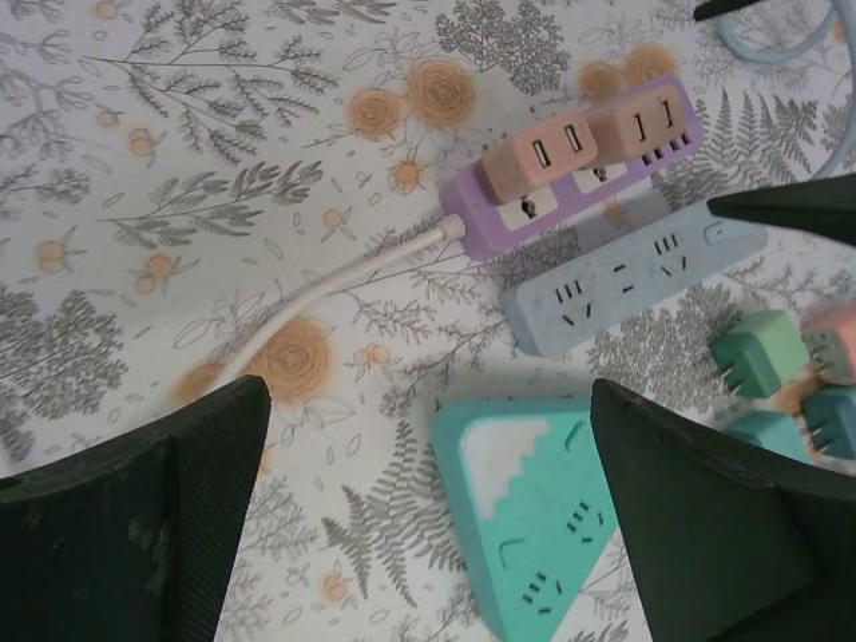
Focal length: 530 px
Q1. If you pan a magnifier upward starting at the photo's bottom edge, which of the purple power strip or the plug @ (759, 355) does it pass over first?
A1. the plug

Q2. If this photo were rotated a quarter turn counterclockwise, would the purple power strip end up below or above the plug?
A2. below

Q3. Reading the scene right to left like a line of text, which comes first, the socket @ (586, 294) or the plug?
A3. the plug

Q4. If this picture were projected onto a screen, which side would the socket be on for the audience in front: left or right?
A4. right

